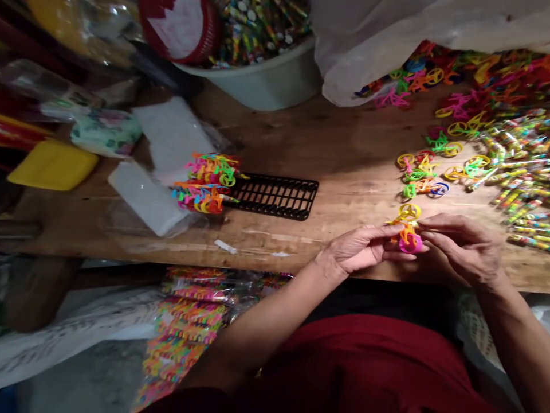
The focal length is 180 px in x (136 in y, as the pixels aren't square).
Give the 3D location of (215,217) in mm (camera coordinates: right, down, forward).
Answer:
(-116, 31, 451)

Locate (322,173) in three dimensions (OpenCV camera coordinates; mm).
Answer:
(94, -87, 357)

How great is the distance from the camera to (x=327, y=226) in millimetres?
331

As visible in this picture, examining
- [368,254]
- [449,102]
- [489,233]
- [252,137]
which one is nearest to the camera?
[489,233]

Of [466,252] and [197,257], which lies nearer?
[466,252]

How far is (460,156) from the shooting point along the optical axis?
248mm

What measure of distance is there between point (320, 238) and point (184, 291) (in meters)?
0.704

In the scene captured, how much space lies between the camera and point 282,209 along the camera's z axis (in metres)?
0.380

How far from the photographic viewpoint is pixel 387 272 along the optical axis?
25.9 centimetres

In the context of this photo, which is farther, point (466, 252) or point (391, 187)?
point (391, 187)

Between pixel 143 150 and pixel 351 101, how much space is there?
1.748 ft

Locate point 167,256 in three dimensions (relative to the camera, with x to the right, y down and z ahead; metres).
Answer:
(-0.215, 0.143, 0.486)

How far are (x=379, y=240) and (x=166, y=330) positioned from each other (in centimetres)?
93.5

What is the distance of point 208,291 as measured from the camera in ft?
2.466

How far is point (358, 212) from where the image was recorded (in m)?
0.307

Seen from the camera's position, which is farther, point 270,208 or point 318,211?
point 270,208

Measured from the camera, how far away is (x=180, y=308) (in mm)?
806

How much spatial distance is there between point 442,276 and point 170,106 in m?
0.772

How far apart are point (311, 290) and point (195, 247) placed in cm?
30.3

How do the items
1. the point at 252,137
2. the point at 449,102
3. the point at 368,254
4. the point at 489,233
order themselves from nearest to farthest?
the point at 489,233
the point at 368,254
the point at 449,102
the point at 252,137

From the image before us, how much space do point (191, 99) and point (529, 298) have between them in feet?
3.064

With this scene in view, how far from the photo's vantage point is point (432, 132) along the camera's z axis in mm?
274

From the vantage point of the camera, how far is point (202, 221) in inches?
18.10
